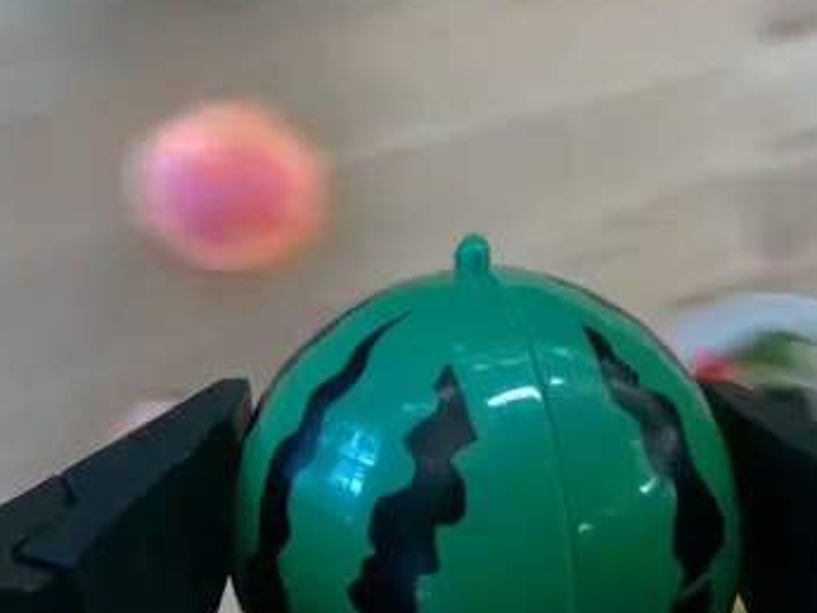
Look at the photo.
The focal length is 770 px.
The separation between the fingertips and the round green striped toy watermelon measures 1.5 in.
